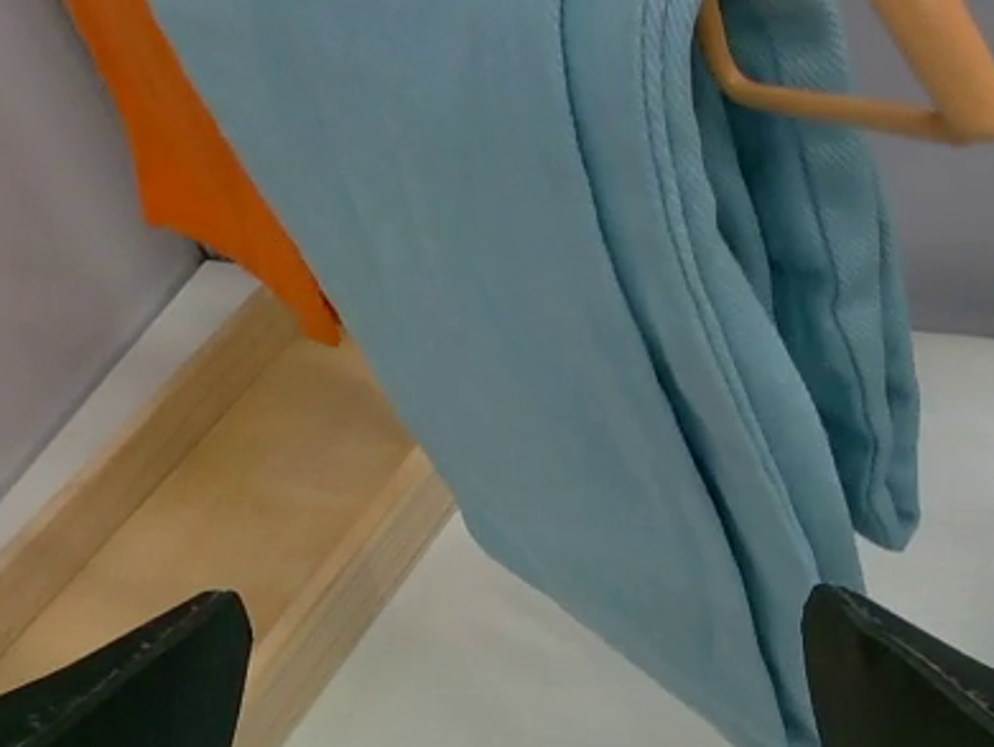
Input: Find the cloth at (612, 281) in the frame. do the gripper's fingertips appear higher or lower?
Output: lower
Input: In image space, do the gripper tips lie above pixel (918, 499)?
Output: no
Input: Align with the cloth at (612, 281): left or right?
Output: right
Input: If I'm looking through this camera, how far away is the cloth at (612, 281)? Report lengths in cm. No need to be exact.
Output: 22 cm
